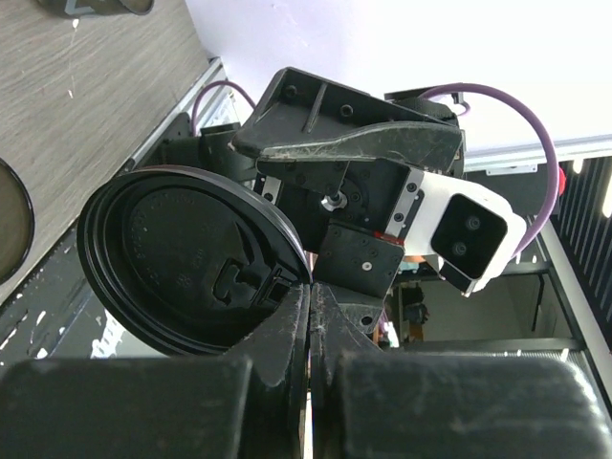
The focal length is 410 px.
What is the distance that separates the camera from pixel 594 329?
4.078 metres

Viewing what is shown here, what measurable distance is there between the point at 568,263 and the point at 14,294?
5327mm

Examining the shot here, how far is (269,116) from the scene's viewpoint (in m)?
0.187

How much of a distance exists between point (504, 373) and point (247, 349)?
5.7 cm

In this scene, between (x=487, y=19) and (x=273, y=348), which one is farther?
(x=487, y=19)

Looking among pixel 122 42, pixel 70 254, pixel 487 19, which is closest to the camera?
pixel 70 254

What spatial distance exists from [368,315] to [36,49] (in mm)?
403

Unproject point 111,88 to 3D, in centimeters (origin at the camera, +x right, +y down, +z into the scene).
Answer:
(-23.4, -17.0, 49.9)

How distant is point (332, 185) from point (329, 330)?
0.157 m

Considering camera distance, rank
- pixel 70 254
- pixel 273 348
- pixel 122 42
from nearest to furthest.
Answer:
1. pixel 273 348
2. pixel 70 254
3. pixel 122 42

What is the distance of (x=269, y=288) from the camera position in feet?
0.487

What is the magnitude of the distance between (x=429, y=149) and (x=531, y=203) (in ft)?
3.094

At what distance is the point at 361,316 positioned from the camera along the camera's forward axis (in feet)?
0.845

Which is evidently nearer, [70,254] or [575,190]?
[70,254]

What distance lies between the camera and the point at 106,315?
1.483 feet

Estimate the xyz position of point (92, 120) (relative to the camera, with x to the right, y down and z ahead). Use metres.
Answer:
(-0.239, -0.121, 0.464)

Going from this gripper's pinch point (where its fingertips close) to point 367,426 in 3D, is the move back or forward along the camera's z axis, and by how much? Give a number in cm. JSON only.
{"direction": "back", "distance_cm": 11.9}

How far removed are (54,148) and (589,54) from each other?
0.811 meters

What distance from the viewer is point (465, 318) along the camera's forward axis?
4782mm

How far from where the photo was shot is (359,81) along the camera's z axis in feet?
2.570

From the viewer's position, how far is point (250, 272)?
147mm

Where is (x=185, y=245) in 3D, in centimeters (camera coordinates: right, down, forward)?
(-4.4, 0.6, 15.2)

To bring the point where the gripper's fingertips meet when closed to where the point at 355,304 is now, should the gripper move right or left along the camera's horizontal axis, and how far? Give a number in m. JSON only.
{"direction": "right", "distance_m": 0.030}

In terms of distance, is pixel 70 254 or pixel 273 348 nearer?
pixel 273 348

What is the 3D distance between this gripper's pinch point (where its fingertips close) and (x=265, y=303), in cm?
1.8

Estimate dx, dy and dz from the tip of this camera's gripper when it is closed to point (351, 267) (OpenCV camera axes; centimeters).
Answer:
(2.8, 0.5, 11.0)

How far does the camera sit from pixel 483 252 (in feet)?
0.794
